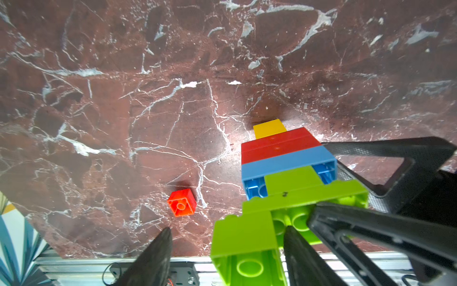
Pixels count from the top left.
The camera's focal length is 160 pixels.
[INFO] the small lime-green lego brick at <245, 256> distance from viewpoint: 0.077 metres
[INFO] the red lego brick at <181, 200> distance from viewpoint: 0.243 metres
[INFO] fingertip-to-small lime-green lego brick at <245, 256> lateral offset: right by 0.008 metres
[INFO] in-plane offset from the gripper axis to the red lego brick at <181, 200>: left by 0.071 metres, down by 0.094 metres
